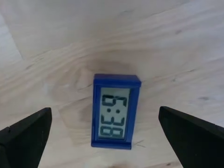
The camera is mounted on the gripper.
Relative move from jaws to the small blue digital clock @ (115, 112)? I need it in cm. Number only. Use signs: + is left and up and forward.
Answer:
-1.1, -1.1, 1.8
